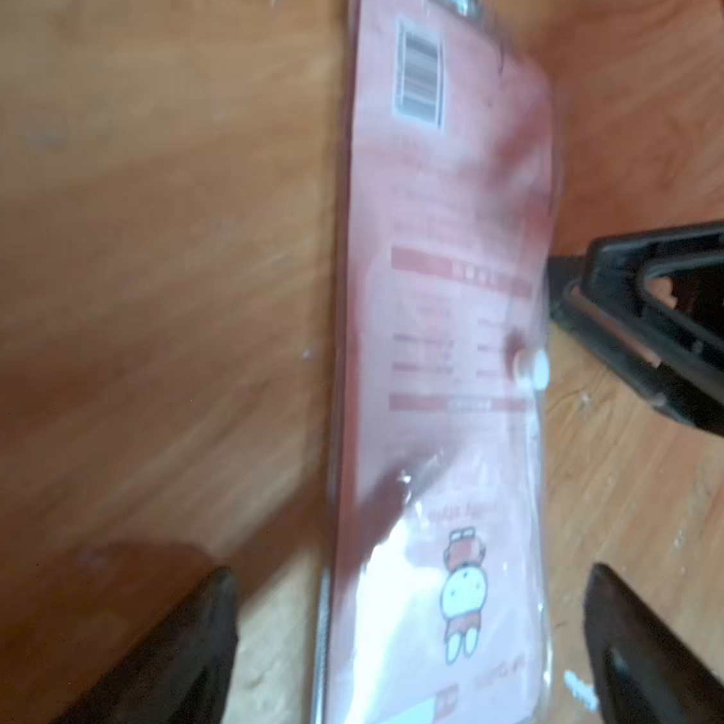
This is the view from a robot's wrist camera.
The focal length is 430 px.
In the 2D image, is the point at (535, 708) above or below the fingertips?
In the 2D image, the point at (535, 708) is below the fingertips.

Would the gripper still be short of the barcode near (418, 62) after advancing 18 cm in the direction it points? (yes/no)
no

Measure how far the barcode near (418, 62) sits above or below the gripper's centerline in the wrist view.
Roughly 10.0 cm up.

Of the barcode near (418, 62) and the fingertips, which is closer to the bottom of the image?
The fingertips are nearer the bottom of the image than the barcode near (418, 62).

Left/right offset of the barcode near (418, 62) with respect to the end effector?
It's 0.5 cm to the right.

